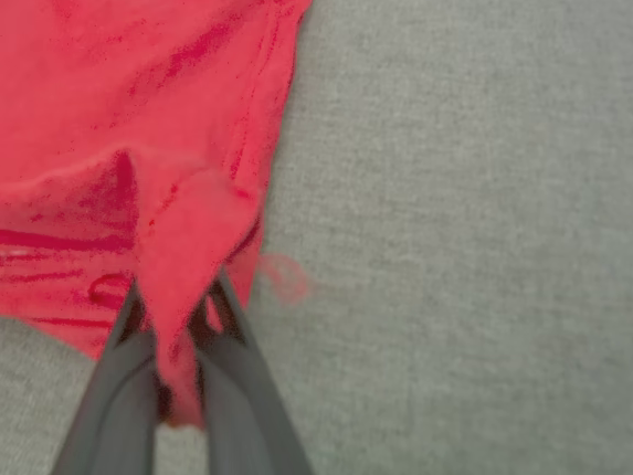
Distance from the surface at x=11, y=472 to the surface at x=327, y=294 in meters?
0.098
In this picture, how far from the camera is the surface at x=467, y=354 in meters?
0.156
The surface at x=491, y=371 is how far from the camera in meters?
0.154
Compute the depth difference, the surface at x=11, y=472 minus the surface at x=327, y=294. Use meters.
-0.036
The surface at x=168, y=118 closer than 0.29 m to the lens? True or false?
true
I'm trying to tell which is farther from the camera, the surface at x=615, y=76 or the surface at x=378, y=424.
surface at x=615, y=76
